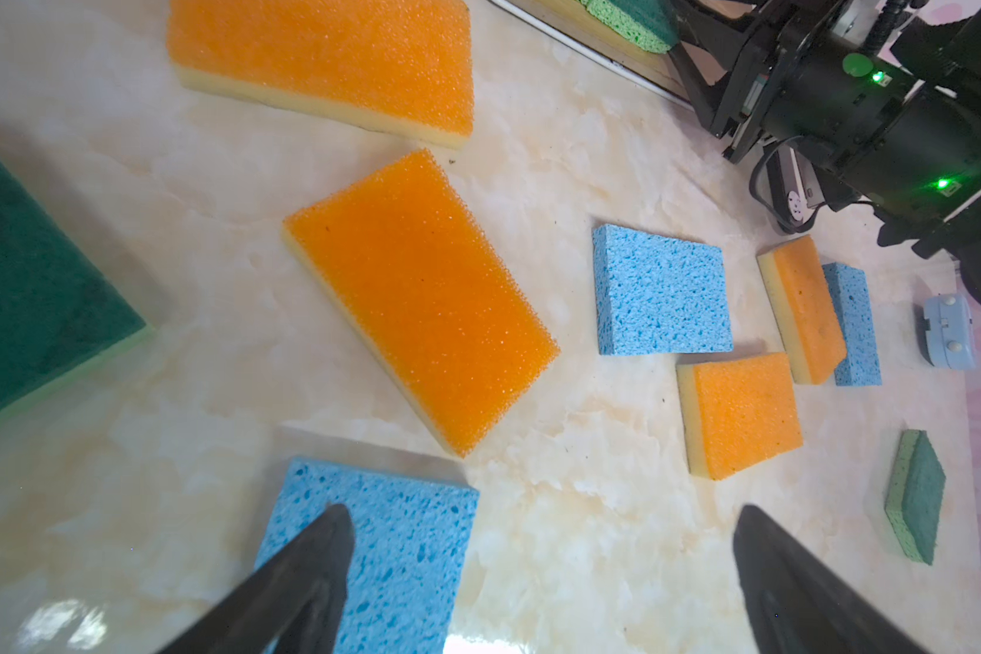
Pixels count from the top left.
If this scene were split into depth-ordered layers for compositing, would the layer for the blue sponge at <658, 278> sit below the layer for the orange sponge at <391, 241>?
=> Yes.
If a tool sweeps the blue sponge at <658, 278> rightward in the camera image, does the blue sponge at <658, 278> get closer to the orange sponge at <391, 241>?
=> No.
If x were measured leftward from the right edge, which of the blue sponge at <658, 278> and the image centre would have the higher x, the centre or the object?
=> The centre.
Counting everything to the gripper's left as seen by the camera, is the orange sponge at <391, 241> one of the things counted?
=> Yes.
